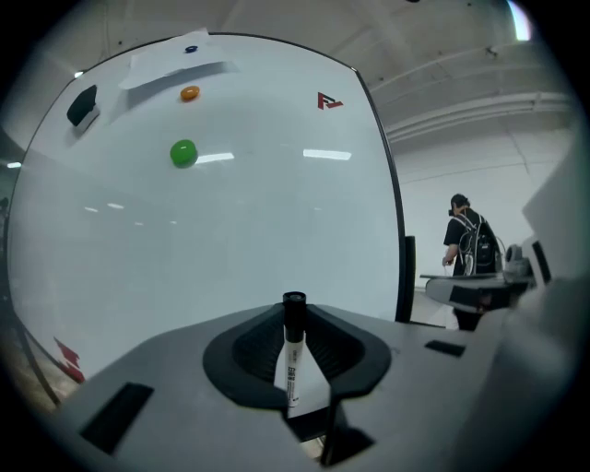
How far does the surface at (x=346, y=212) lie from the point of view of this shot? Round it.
19 centimeters, roughly.
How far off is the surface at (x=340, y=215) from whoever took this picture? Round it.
I'd estimate 18 centimeters.
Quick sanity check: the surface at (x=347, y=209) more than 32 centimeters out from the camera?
no
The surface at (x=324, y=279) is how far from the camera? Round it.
Around 17 centimeters.
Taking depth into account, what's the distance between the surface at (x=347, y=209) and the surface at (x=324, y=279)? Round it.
Approximately 10 centimeters.
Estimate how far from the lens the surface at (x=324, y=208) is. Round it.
Estimated at 17 centimeters.
